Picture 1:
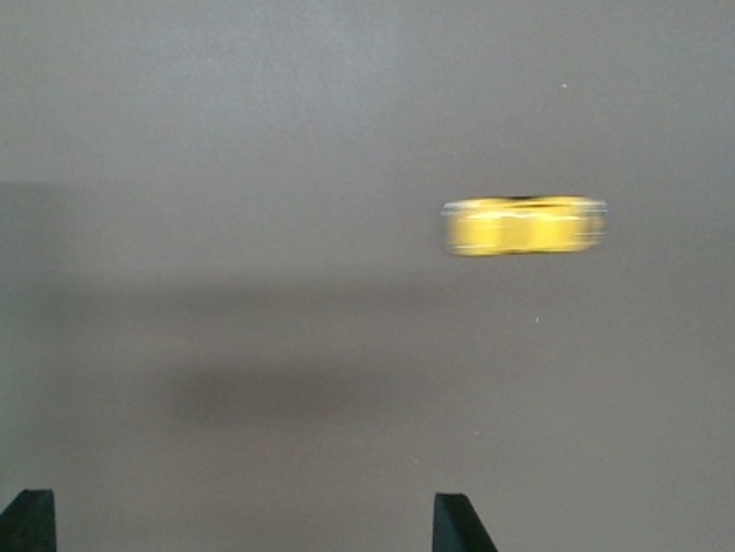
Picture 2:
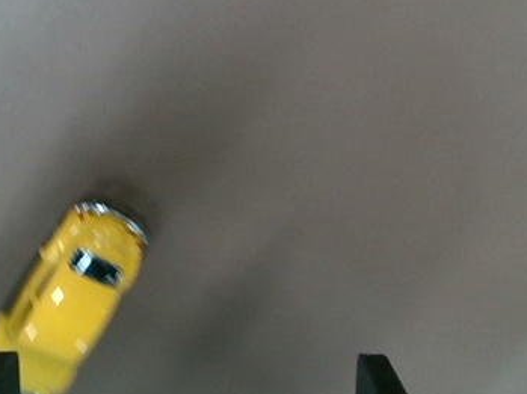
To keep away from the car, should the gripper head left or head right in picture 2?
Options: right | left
right
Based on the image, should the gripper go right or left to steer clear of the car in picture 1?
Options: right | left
left
